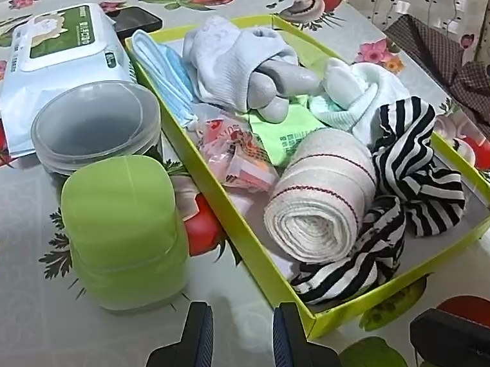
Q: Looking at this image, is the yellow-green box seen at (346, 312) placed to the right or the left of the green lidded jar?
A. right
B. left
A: A.
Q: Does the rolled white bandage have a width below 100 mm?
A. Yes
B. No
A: A.
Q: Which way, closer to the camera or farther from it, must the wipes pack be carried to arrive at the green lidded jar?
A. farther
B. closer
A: B.
